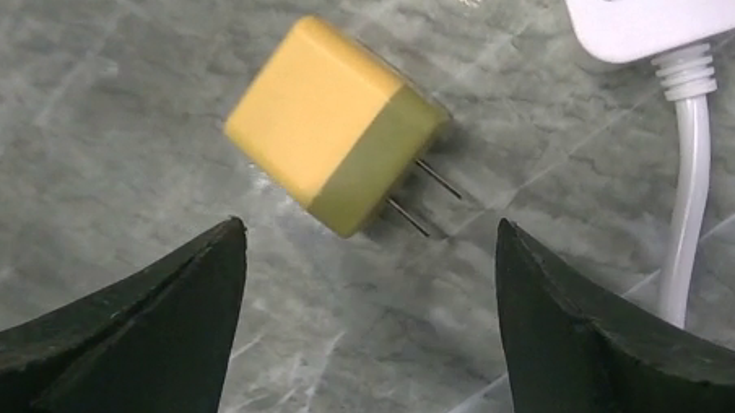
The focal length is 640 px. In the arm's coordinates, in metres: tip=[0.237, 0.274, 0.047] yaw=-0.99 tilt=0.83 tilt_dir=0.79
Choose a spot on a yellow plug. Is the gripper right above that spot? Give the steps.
Yellow plug: at (332, 122)
Going straight down, the gripper lands at: (399, 214)
Gap right in the picture ≈ -0.011 m
Gap up in the picture ≈ 0.027 m
Picture right, in the arm's axes = (cos(yaw), sin(yaw)) = (cos(-0.99), sin(-0.99)) = (0.549, -0.836)
Picture up, in the arm's axes = (-sin(yaw), cos(yaw)) = (0.836, 0.549)
Move = gap right · picture right + gap up · picture up = -0.011 · (0.549, -0.836) + 0.027 · (0.836, 0.549) = (0.017, 0.024) m
Target = tip + move = (0.237, 0.274) + (0.017, 0.024) = (0.254, 0.298) m
Distance to move = √(0.017² + 0.024²) = 0.029 m
Lined up (within 0.02 m)? 0.029 ≥ 0.02, so no
